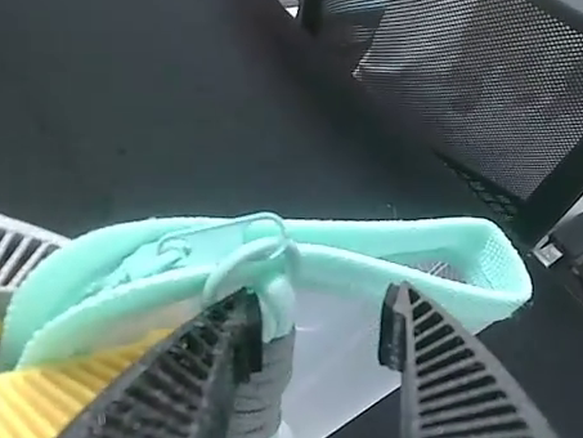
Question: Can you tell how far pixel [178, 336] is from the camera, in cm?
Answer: The camera is 10.6 centimetres from pixel [178, 336].

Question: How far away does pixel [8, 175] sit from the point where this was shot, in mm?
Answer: Roughly 385 millimetres from the viewpoint.

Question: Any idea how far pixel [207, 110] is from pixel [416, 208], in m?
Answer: About 0.187 metres apart.

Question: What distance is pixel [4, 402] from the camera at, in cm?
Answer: Roughly 10.6 centimetres.

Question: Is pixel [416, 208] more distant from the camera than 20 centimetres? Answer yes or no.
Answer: Yes.

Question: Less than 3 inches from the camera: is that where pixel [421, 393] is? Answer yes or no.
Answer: No.

